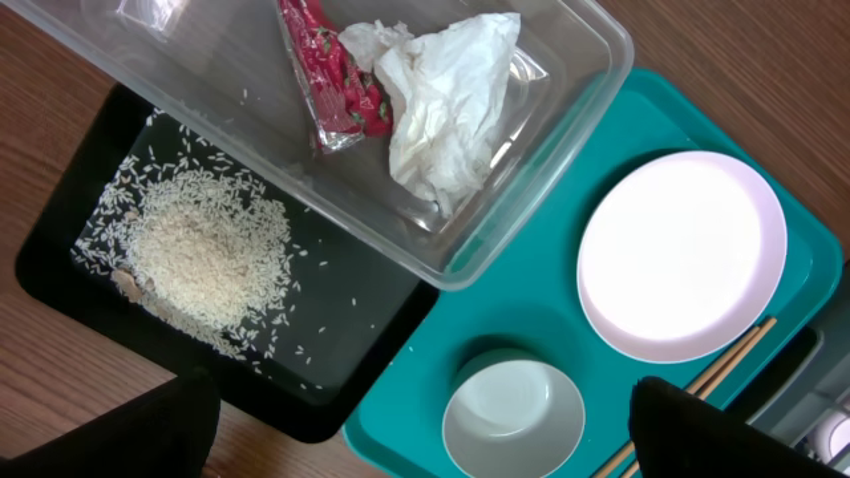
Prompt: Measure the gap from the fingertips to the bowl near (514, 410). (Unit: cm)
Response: Around 34.7 cm, I'd say.

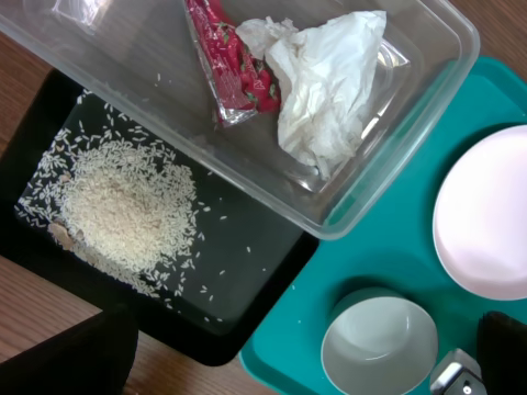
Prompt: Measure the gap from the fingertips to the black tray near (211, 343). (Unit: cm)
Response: Around 33.3 cm, I'd say.

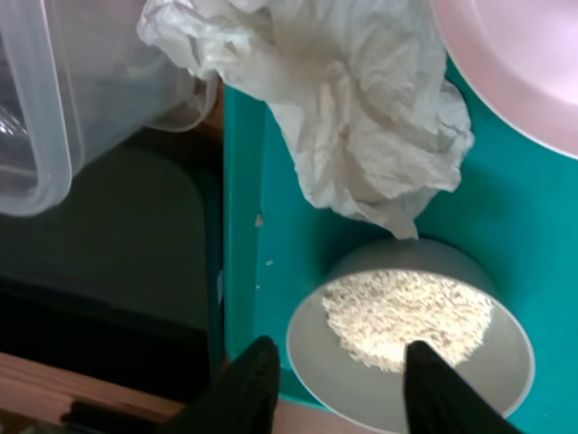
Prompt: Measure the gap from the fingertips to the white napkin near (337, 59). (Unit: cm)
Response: Around 11.3 cm, I'd say.

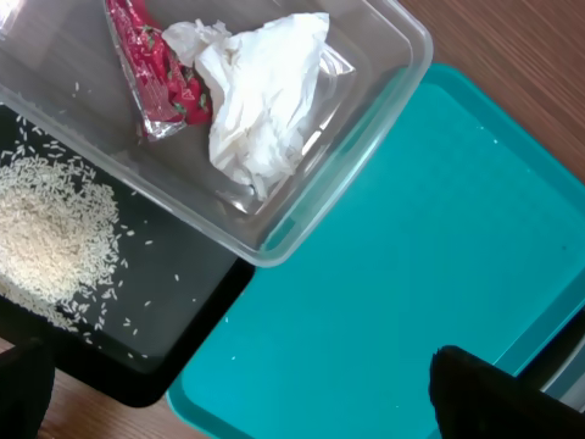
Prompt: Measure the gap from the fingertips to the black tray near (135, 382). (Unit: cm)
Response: Around 33.1 cm, I'd say.

